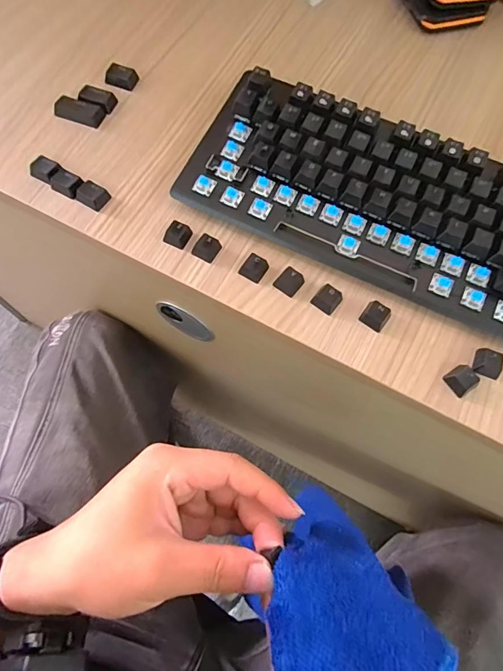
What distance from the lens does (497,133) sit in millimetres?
373

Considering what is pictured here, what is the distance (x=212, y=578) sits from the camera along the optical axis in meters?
0.20

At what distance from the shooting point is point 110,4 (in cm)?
41.5

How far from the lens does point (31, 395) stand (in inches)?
19.57

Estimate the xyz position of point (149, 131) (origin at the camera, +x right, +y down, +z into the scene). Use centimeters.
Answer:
(-8.7, -17.5, 36.0)

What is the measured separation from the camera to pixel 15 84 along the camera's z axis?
381 millimetres

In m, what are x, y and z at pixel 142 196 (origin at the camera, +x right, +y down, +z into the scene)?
(-0.088, -0.112, 0.338)

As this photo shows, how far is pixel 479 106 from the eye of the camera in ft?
1.26

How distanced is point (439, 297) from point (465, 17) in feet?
1.01

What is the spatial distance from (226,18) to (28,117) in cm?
21.4

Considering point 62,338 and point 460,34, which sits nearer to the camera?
point 460,34

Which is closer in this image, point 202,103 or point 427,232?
point 427,232

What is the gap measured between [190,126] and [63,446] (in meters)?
0.35

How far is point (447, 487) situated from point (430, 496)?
35 millimetres

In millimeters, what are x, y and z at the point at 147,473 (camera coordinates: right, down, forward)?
(-54, 72, 219)

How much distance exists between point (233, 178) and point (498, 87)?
0.27 m

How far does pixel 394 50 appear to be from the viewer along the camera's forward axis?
40.7cm

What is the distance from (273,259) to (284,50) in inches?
9.02

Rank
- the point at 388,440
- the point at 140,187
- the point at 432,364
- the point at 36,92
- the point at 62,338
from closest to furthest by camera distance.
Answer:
the point at 432,364, the point at 140,187, the point at 36,92, the point at 62,338, the point at 388,440

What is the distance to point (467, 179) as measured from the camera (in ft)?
1.01

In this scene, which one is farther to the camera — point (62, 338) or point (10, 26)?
point (62, 338)

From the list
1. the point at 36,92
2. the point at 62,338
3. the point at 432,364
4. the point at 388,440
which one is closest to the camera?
the point at 432,364

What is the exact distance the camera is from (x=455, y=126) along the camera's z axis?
0.38m
